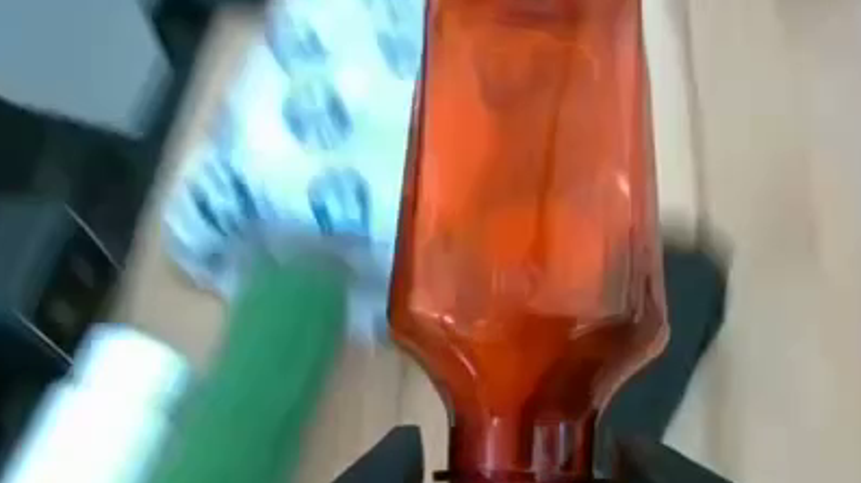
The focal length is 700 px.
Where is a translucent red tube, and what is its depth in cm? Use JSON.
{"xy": [528, 295], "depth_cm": 9.0}
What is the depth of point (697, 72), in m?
0.337
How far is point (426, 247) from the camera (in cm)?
9.5
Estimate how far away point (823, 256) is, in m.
0.290
